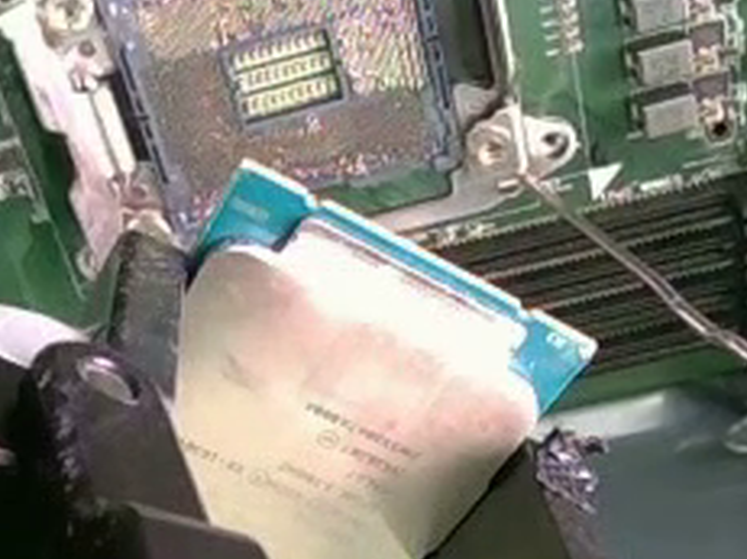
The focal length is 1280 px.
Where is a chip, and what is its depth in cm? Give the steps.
Position in the image: (289, 50)
Endpoints: (131, 98), (438, 33)
Span in the image = sqrt((438 - 131)**2 + (98 - 33)**2) = 314 px
Physical span ~ 5.9 cm
Distance from the camera = focal length * physical span / span in the image = 1280 * 5.9 / 314 = 24.1 cm
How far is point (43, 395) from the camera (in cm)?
10.8
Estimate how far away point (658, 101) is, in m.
0.243
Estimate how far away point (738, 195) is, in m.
0.256
